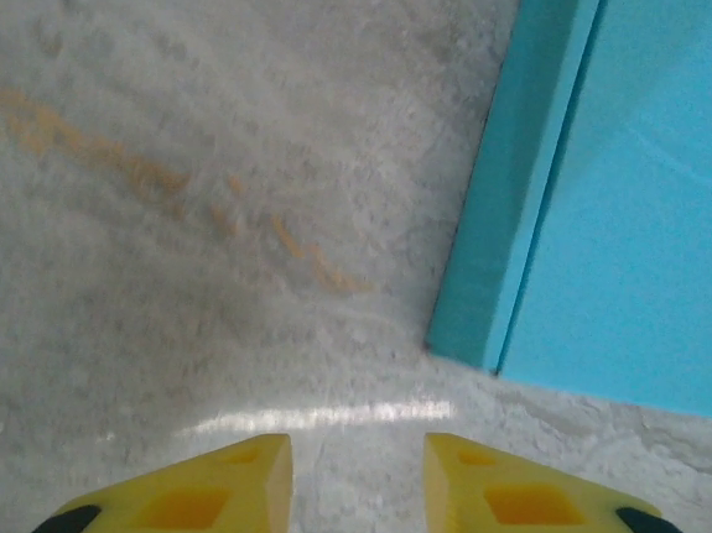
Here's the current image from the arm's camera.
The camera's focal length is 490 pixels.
Q1. What's the depth of the paper box at (642, 228) in this frame?
[A] 2.7 in
[B] 5.0 in
A1. [B] 5.0 in

Q2. camera to pixel (690, 250) distance pls
[A] 8.3 in
[B] 3.4 in
[C] 5.3 in
[D] 2.2 in
A2. [C] 5.3 in

Q3. From where this photo was taken, how far away is pixel (585, 104)?
[A] 9.7 in
[B] 20.7 in
[C] 4.6 in
A3. [C] 4.6 in

Q4. How far away does pixel (129, 440) sit from the point where this was shot?
[A] 4.6 in
[B] 2.2 in
[C] 18.9 in
[D] 9.3 in
A4. [A] 4.6 in

Q5. What distance separates pixel (556, 329) from the camera?
[A] 2.3 in
[B] 4.8 in
A5. [B] 4.8 in

